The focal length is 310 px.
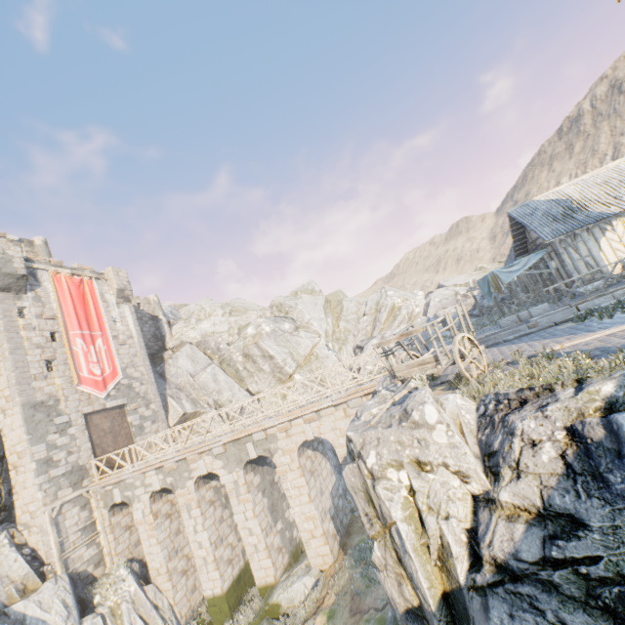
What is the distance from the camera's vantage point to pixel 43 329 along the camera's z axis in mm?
18797

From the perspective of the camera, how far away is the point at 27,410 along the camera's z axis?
1647 cm

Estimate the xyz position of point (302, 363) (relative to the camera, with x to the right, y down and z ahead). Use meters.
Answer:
(-1.08, 5.40, 32.91)

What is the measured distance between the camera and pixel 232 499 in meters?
15.2

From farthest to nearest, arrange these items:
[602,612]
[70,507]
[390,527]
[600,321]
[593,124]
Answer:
[593,124] > [70,507] > [600,321] > [390,527] > [602,612]

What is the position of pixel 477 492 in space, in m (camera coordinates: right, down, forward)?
(2.09, 2.28, 3.96)

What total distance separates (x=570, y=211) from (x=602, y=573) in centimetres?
2144

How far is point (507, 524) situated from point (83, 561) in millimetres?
21312

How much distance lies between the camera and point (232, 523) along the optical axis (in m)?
17.4

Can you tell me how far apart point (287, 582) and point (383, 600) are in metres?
5.29

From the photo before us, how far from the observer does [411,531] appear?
14.2 feet

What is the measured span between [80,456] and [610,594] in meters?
22.7

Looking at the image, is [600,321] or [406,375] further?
[600,321]

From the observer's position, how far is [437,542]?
4098 mm

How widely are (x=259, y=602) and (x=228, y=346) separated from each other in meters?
23.5

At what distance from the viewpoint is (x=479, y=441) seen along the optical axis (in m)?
4.54

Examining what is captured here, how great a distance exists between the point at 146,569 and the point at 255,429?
12.1 meters

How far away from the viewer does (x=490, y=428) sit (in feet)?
14.6

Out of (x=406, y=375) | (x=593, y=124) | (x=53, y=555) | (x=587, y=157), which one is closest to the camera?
(x=406, y=375)

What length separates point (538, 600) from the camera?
9.71 ft

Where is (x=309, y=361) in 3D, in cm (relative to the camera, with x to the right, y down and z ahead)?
(-36, 521, 3300)

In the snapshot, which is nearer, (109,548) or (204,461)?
(204,461)

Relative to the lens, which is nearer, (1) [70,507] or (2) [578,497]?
(2) [578,497]
